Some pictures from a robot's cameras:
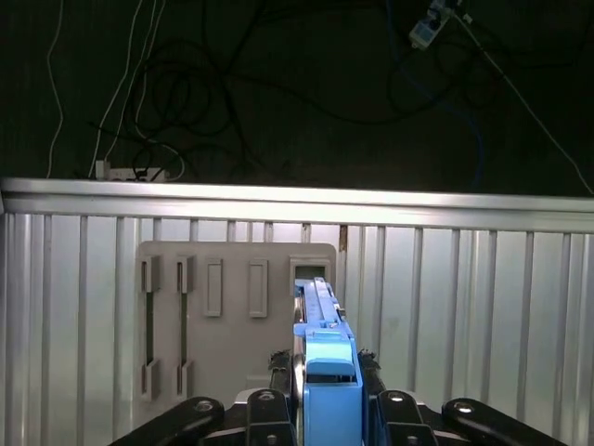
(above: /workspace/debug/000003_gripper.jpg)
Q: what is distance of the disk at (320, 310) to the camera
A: 18.6cm
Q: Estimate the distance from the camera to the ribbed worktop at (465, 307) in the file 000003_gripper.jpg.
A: 39.2cm
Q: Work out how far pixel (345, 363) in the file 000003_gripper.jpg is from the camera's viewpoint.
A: 13.0cm
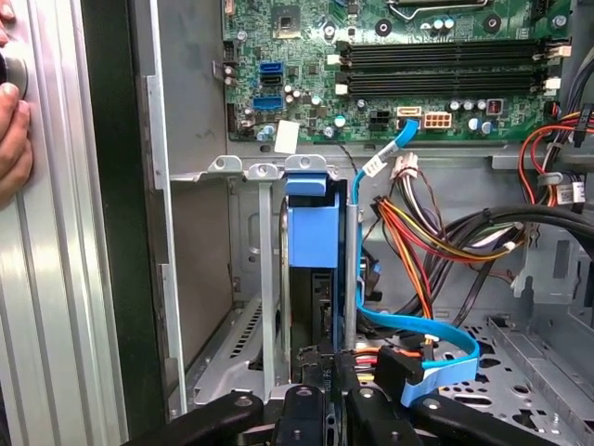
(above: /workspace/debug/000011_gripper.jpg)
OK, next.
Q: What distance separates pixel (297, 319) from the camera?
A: 17.3cm
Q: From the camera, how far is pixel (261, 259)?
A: 16.9cm
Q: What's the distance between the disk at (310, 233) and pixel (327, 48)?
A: 18.2cm
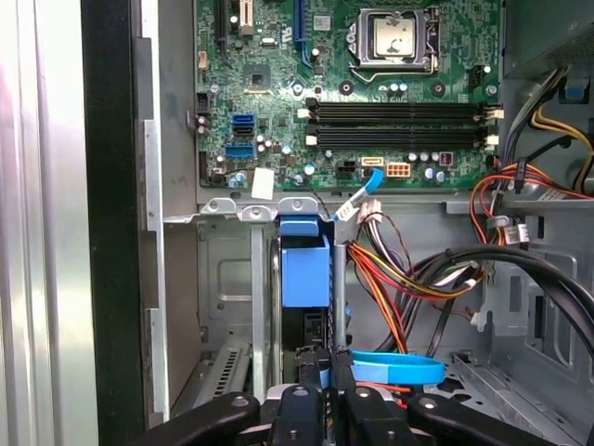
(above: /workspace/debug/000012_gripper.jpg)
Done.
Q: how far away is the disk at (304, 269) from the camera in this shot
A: 16.3cm
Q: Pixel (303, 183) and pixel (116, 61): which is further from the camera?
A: pixel (303, 183)
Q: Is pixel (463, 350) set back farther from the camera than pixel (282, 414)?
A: yes
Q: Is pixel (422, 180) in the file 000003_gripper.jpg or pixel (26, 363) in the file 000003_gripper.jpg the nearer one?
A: pixel (26, 363) in the file 000003_gripper.jpg
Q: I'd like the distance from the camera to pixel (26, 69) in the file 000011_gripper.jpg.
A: 32.6cm
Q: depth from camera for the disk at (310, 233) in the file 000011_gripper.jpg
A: 15.9cm
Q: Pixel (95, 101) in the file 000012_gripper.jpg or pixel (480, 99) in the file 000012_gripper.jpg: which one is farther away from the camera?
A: pixel (480, 99) in the file 000012_gripper.jpg
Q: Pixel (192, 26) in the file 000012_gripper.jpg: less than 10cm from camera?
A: no
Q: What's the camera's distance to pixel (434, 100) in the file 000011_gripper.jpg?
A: 27.2cm
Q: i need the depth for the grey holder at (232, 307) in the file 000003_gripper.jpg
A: 38.2cm
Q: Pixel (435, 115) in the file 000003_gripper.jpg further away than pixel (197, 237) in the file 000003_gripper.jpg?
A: yes
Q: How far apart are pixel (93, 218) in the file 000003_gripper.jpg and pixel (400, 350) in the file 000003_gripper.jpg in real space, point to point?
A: 35.9cm
